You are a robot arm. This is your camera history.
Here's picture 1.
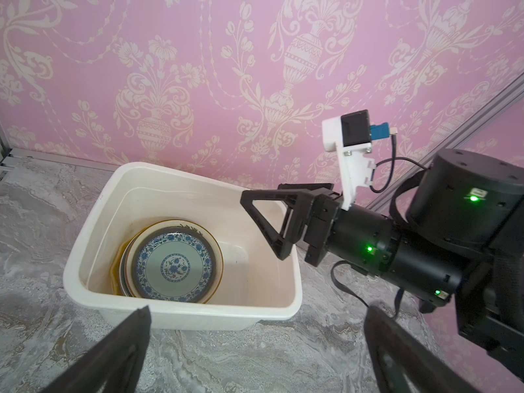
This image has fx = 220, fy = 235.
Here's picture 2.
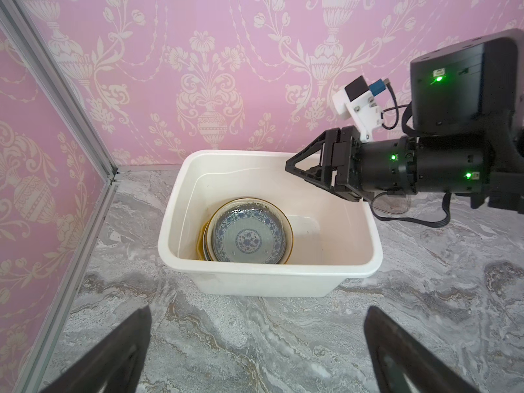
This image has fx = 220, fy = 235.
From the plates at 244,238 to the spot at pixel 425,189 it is 326 mm.
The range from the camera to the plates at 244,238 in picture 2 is 465 mm.
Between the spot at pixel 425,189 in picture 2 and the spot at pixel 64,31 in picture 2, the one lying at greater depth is the spot at pixel 64,31 in picture 2.
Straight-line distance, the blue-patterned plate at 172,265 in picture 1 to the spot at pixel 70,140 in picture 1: 401 mm.
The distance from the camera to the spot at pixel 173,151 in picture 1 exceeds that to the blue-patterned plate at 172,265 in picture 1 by 170 mm.
